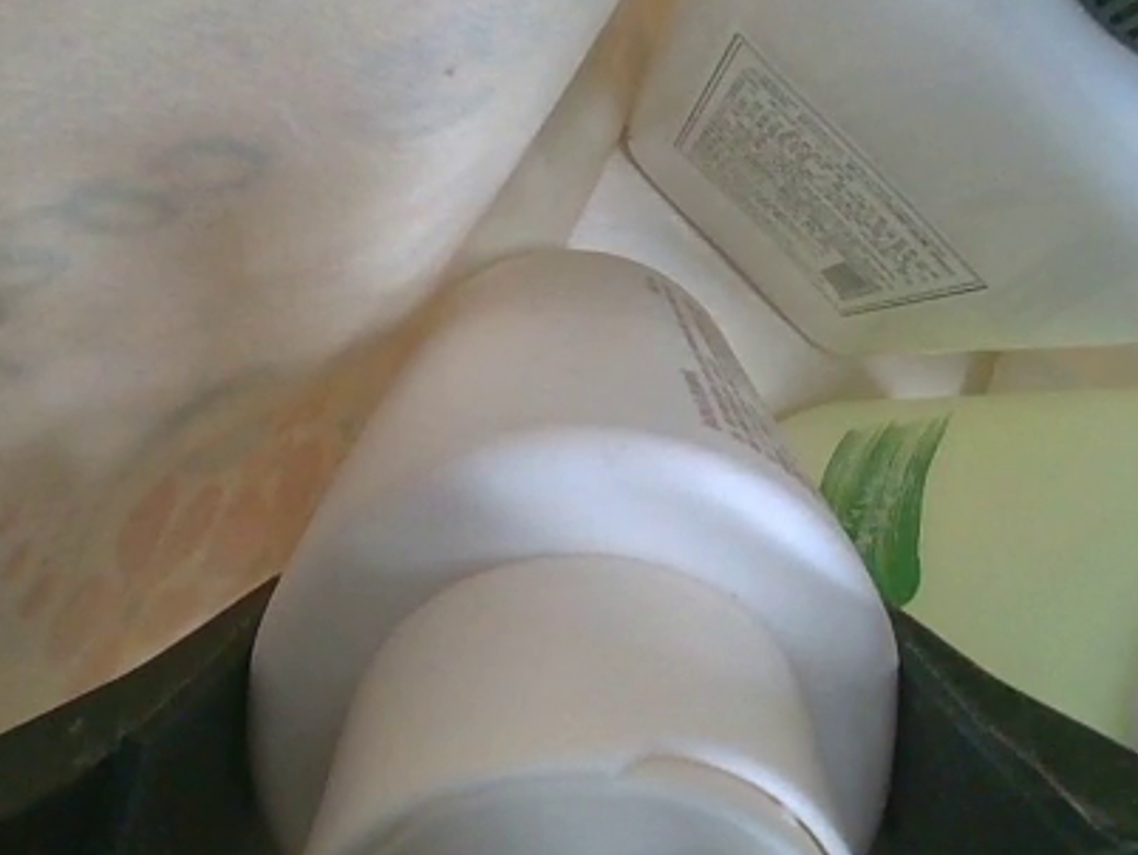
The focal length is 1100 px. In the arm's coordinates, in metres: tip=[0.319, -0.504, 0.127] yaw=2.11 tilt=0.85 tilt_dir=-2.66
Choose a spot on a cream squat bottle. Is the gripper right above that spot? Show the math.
Cream squat bottle: pixel (581, 709)
Going straight down, the gripper lands at: (564, 605)
Offset right in the picture ≈ -0.002 m
Offset up in the picture ≈ 0.004 m
Picture right, in the arm's axes = (cos(yaw), sin(yaw)) = (cos(2.11), sin(2.11)) = (-0.513, 0.858)
Picture up, in the arm's axes = (-sin(yaw), cos(yaw)) = (-0.858, -0.513)
Move = offset right × picture right + offset up × picture up = -0.002 × (-0.513, 0.858) + 0.004 × (-0.858, -0.513) = (-0.002, -0.004) m
New position = tip + move = (0.319, -0.504) + (-0.002, -0.004) = (0.317, -0.508) m
Distance to move = √((-0.002)² + (-0.004)²) = 0.004 m
Lined up (within 0.02 m)? 0.004 < 0.02, so yes
